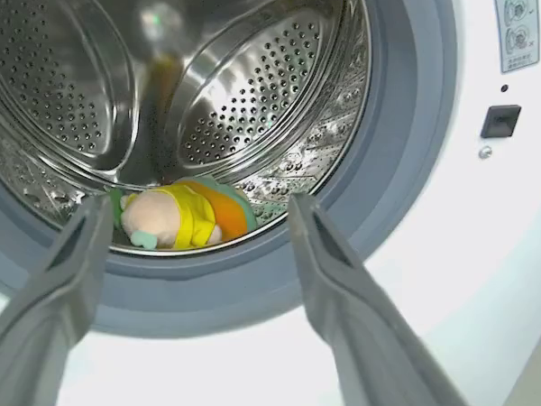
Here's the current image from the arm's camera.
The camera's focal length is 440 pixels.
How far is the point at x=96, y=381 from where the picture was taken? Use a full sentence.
From where the picture was taken, the point at x=96, y=381 is about 35.1 cm away.
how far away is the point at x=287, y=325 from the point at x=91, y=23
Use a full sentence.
The actual distance between the point at x=91, y=23 and the point at x=287, y=325 is close to 46.6 cm.
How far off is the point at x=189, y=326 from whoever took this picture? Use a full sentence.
Relative to the camera, the point at x=189, y=326 sits at a depth of 34.3 cm.
